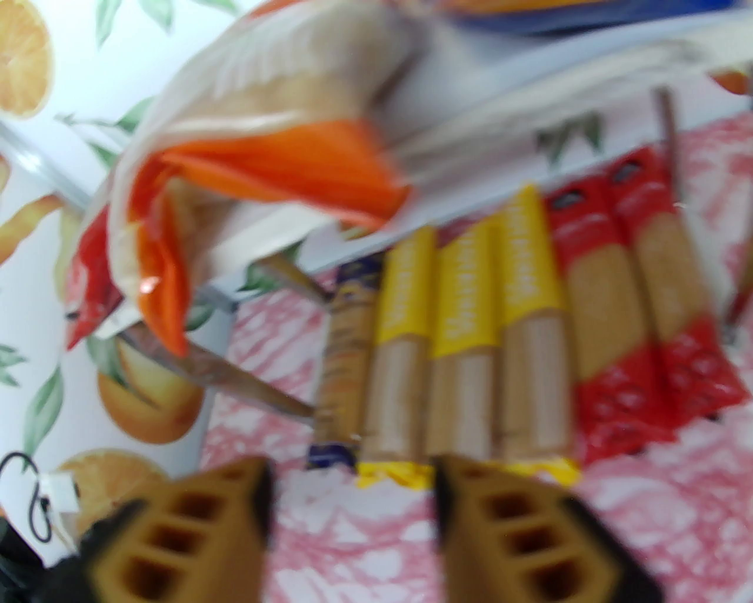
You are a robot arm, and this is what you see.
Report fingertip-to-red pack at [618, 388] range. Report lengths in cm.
23.3 cm
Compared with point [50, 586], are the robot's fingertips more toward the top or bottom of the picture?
top
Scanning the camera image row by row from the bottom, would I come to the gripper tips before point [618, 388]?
yes
